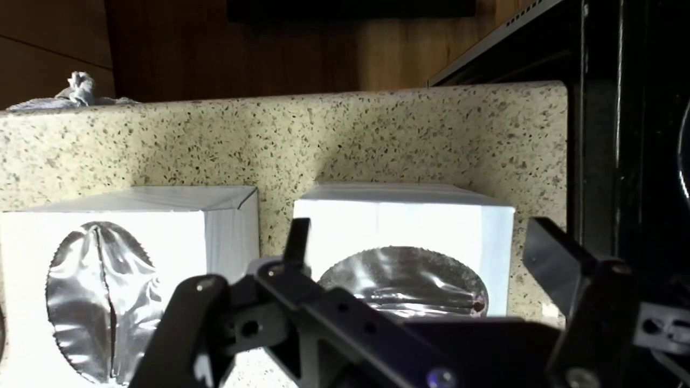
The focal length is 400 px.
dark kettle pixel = not found
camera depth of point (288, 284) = 10.9 cm
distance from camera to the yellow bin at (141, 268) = no yellow bin visible
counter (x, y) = (269, 135)
